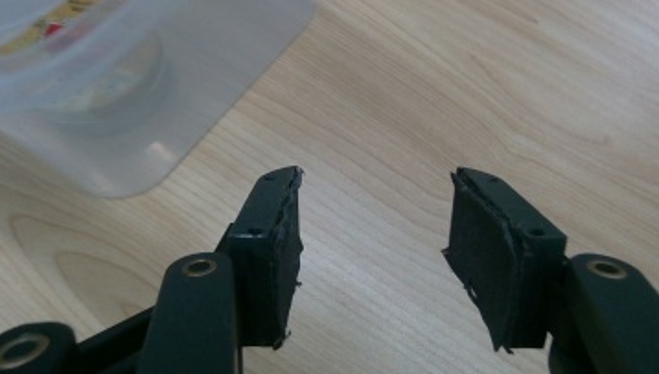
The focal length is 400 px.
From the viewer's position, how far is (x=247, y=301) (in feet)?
0.250

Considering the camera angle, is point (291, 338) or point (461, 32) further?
point (461, 32)

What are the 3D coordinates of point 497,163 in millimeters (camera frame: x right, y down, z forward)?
(95, -14, 222)

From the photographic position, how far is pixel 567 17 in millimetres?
268

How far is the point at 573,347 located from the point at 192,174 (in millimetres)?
177

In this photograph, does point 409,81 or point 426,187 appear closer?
point 426,187

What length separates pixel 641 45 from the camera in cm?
26.6

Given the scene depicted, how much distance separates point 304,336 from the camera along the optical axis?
18.0 centimetres

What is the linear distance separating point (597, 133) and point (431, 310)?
15.4 cm

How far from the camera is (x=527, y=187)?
21.8cm

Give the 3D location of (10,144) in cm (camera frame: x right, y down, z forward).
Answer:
(-15.5, -2.1, 19.7)

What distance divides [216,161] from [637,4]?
1.041 ft

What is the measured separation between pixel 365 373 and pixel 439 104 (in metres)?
0.149

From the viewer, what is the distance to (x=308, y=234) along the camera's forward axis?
0.196 meters

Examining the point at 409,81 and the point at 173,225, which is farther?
the point at 409,81

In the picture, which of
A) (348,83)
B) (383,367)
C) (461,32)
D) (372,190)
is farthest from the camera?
(461,32)

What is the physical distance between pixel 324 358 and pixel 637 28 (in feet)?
0.999

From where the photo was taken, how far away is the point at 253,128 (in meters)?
0.213

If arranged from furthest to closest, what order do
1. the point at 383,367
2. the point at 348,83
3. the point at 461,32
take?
the point at 461,32
the point at 348,83
the point at 383,367

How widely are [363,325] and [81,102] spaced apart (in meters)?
0.163

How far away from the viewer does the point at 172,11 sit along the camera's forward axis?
9.18 inches

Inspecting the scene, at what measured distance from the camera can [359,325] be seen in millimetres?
184

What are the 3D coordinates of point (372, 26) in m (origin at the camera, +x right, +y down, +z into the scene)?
(0.027, -0.101, 0.247)
